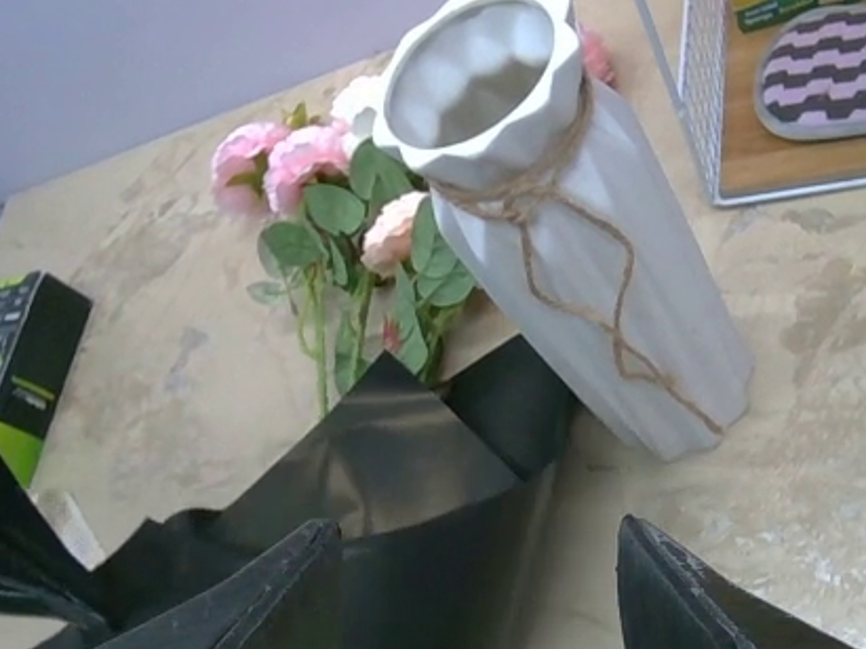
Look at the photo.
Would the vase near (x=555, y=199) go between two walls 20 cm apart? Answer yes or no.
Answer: yes
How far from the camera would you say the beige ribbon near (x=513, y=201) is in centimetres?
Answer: 25.7
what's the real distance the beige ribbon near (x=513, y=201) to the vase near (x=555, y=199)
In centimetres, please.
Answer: 1.3
